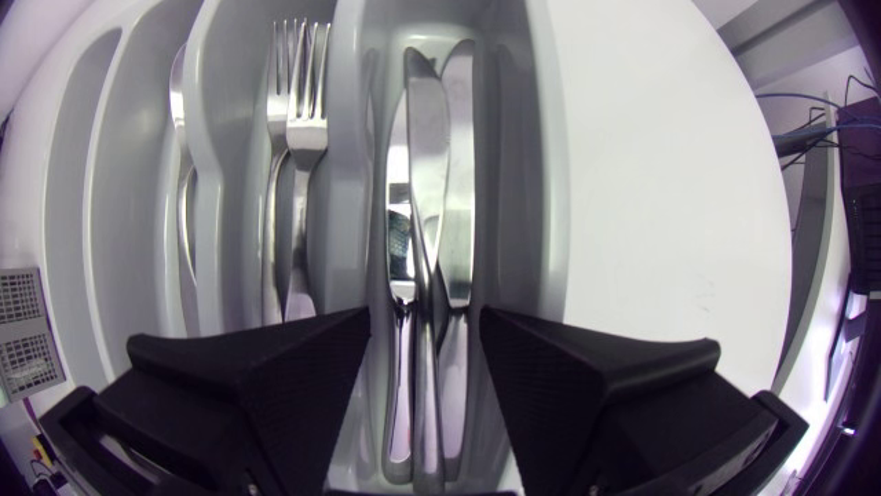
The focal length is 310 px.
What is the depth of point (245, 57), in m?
0.11
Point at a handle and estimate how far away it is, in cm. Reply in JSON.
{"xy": [454, 349], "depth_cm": 12.5}
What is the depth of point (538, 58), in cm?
8.1
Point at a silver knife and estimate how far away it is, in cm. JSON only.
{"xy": [457, 236], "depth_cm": 12.7}
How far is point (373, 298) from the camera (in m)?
0.12
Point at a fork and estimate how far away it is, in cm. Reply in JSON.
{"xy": [307, 117], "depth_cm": 12.4}
